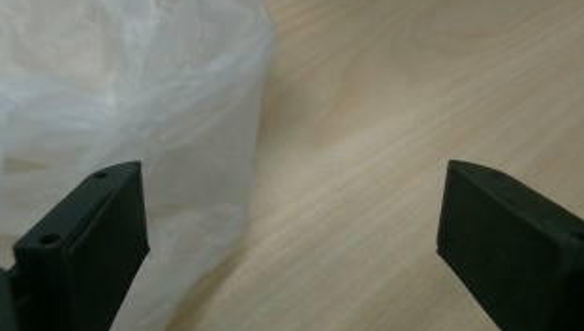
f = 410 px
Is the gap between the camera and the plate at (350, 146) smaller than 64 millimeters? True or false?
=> can't see any plate
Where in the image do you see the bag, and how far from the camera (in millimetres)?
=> (51, 72), 159 millimeters
